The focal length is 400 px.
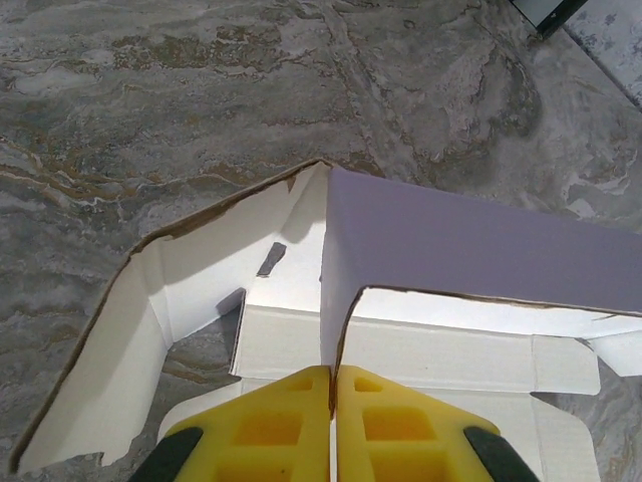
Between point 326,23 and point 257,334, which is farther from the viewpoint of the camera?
point 326,23

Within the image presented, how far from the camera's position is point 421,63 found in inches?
13.82

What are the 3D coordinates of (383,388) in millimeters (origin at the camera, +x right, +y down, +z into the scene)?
(11, 29, 77)

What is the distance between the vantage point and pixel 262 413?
0.070 metres

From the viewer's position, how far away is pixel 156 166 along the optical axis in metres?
0.226

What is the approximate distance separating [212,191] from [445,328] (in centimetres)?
16.4

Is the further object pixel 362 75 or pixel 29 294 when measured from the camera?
pixel 362 75

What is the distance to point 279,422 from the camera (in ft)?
0.231

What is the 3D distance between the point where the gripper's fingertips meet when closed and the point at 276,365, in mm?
118

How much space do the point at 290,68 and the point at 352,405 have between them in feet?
0.894

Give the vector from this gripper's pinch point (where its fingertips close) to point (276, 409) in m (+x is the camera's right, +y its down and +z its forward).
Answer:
(-0.010, -0.005, -0.023)

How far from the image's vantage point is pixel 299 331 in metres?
0.213

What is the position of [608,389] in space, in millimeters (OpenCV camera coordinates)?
(213, 111, 293)

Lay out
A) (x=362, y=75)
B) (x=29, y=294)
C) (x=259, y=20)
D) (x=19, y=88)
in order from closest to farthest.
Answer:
(x=29, y=294)
(x=19, y=88)
(x=259, y=20)
(x=362, y=75)

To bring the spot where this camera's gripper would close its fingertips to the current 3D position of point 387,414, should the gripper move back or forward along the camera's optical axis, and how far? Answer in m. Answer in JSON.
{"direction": "back", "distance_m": 0.023}

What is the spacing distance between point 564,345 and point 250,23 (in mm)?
321

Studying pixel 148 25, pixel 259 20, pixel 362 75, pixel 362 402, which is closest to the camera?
pixel 362 402

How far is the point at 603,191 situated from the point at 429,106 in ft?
0.672

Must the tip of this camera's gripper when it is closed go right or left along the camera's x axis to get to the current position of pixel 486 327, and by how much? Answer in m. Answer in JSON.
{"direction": "right", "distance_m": 0.099}

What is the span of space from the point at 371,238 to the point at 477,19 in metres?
0.440

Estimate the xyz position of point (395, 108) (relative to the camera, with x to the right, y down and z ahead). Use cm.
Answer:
(5.6, -10.7, 31.7)

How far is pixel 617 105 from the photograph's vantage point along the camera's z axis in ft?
1.515

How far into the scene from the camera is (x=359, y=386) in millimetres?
80

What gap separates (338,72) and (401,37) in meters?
0.092

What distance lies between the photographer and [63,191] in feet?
0.662

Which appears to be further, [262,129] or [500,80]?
[500,80]

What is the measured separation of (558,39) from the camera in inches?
18.36
